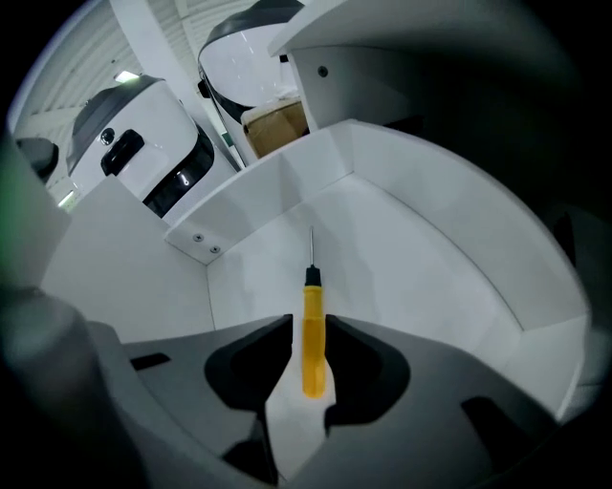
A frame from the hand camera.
distance between the point at (x=299, y=271) and the yellow screwdriver near (x=313, y=310) - 5 cm
the point at (x=205, y=282) observed depth - 17 cm
the yellow screwdriver near (x=313, y=310) distance from viewpoint - 10 cm
